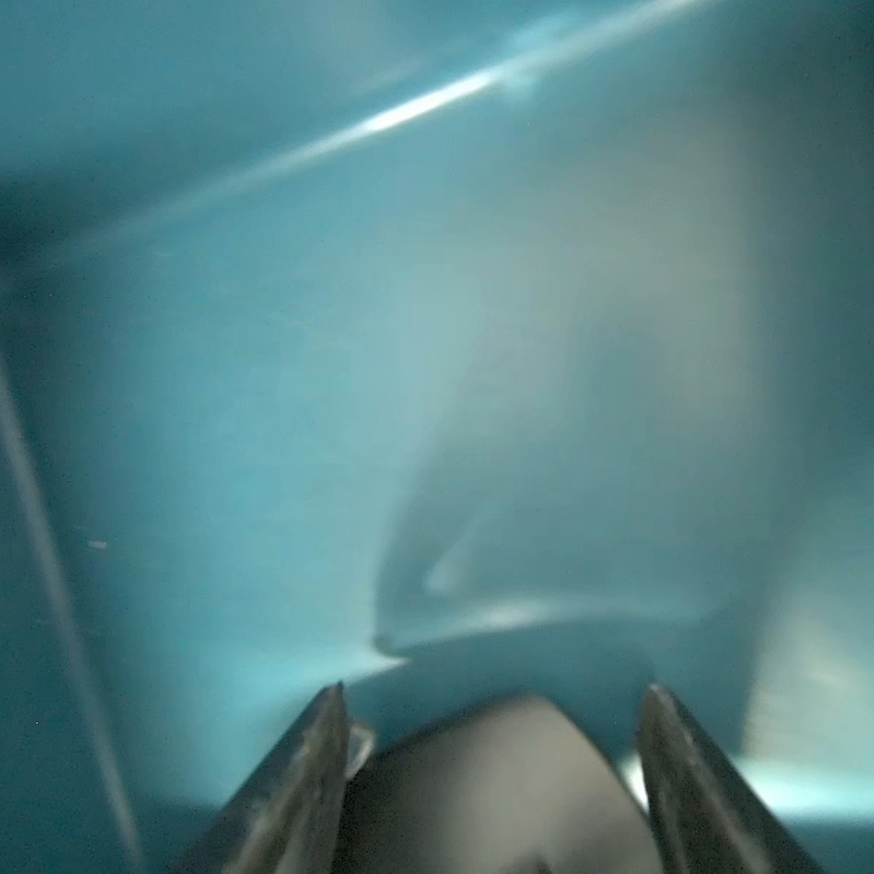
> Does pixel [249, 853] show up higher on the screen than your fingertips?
No
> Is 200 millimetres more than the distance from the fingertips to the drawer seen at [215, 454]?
Yes
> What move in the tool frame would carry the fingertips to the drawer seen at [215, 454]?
Left: 68 millimetres, up: 34 millimetres and forward: 36 millimetres
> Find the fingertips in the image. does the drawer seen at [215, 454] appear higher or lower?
Higher
